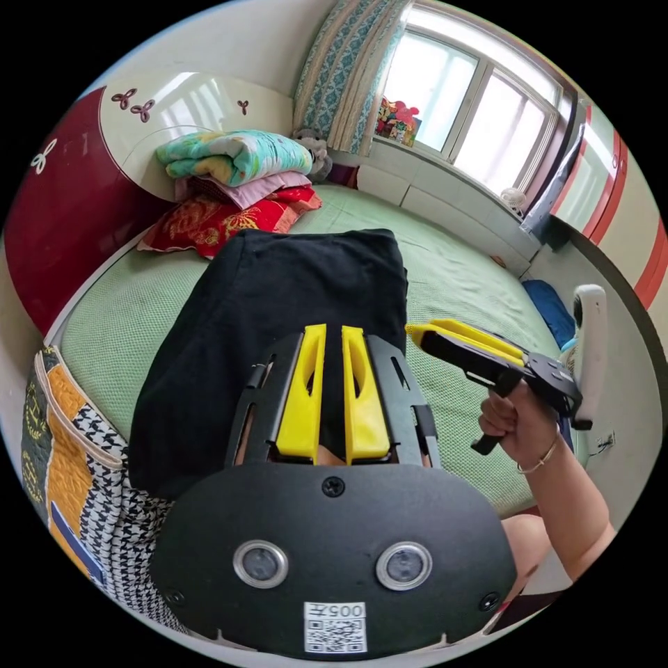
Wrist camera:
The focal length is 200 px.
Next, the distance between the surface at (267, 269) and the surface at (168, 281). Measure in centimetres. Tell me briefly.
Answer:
Between the surface at (267, 269) and the surface at (168, 281), the distance is 44.3 cm.
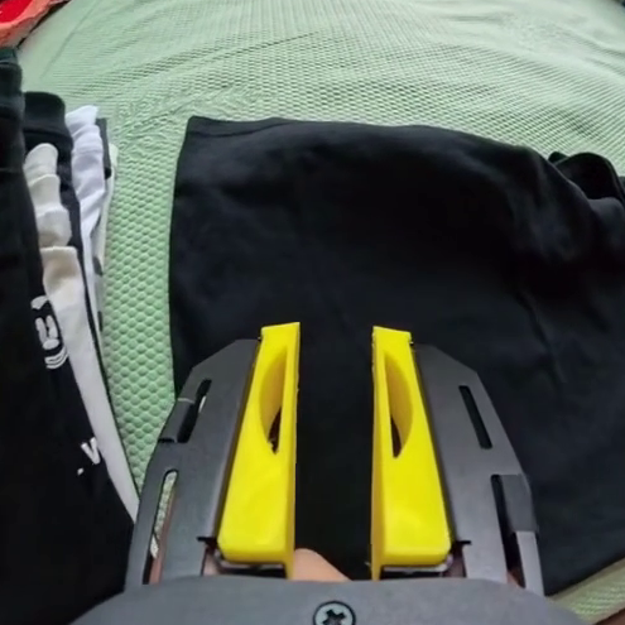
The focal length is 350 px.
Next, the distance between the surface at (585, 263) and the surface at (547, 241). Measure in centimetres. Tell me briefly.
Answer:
Between the surface at (585, 263) and the surface at (547, 241), the distance is 4.5 cm.
